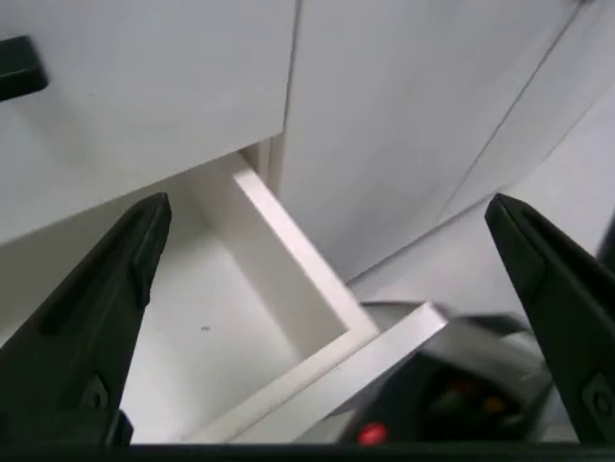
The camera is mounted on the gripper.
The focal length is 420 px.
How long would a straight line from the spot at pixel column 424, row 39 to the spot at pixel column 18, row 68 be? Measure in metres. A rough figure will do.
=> 0.28 metres
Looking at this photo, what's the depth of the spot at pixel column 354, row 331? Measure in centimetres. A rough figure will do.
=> 28 centimetres
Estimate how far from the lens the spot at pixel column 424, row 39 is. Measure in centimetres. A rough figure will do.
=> 33 centimetres
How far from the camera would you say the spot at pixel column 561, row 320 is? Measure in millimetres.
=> 96 millimetres
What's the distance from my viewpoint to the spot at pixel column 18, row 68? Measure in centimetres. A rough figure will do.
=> 16 centimetres
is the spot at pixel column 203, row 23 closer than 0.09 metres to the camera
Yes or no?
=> no
